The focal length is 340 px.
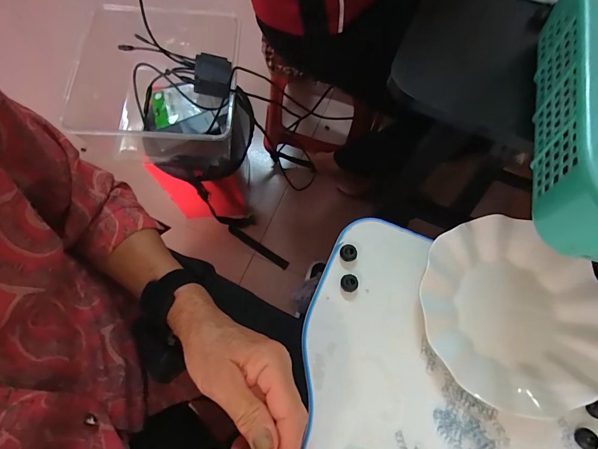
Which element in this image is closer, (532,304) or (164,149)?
(532,304)

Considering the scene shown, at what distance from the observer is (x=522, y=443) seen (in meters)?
0.310

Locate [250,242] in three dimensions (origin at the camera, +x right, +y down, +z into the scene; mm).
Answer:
(-149, 56, 1042)

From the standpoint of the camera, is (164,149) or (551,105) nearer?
(551,105)

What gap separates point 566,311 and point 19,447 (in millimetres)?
493

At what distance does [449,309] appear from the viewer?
33.9cm

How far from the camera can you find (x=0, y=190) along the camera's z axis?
0.223m

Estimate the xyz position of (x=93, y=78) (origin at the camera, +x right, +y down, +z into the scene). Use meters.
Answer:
(-0.483, -0.343, 0.800)

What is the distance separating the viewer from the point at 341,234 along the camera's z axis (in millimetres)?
370

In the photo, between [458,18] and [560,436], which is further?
[458,18]

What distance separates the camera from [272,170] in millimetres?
1147

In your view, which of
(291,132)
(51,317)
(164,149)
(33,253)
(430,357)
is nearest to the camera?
(33,253)

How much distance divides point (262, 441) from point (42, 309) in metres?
0.221

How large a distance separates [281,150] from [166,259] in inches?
31.93

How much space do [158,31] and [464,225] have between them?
84.2 centimetres

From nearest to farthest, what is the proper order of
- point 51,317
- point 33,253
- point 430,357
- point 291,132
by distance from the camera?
point 33,253, point 51,317, point 430,357, point 291,132

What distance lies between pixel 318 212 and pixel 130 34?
65.3 centimetres

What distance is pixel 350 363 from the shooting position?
1.084ft

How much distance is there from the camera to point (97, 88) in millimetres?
810

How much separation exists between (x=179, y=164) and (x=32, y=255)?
498 millimetres

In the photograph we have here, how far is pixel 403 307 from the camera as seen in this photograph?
34.4 centimetres

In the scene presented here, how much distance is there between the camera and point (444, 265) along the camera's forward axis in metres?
0.348

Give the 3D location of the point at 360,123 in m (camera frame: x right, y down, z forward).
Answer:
(0.149, -0.244, 0.820)
